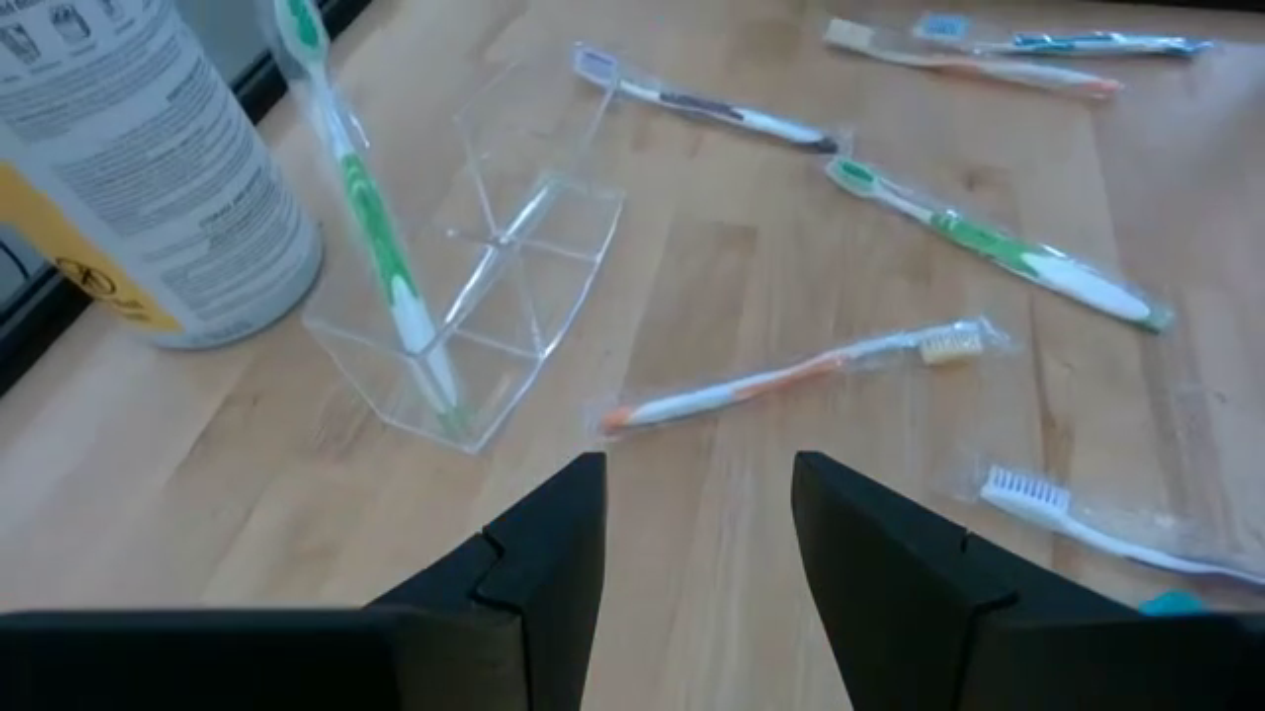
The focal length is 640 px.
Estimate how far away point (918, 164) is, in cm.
38.0
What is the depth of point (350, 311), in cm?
33.8
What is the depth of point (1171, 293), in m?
0.32
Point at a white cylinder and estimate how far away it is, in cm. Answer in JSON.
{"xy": [137, 160], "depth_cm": 24.5}
